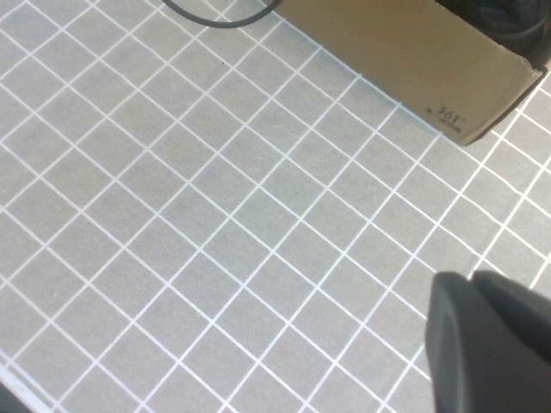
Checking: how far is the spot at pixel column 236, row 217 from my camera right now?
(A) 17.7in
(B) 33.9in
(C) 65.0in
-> A
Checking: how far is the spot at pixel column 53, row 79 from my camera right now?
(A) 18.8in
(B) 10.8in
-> A
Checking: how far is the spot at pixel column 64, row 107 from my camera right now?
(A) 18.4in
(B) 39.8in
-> A
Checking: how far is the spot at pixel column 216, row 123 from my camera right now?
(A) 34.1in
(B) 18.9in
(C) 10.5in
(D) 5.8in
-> B
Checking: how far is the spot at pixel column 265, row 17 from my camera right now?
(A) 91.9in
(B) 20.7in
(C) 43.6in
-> B
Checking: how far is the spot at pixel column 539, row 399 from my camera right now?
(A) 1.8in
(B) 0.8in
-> A
